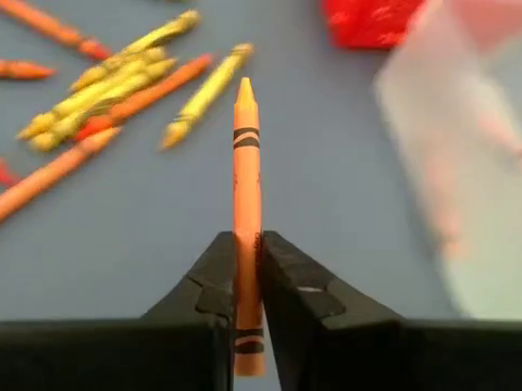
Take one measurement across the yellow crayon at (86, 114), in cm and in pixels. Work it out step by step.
Real size ≈ 9.4 cm
Edges: (34, 148), (174, 59)
Size in the image = √((174 - 34)² + (148 - 59)²) = 166 px
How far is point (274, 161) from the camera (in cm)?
20.2
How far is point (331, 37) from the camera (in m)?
0.250
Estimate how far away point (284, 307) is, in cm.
8.0
